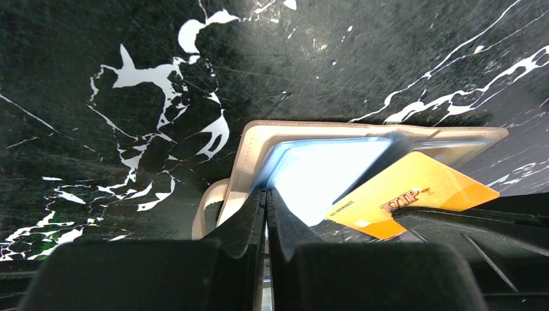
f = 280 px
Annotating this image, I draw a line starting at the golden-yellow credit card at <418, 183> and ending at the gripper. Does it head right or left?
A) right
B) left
B

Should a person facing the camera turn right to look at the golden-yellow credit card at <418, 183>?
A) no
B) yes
A

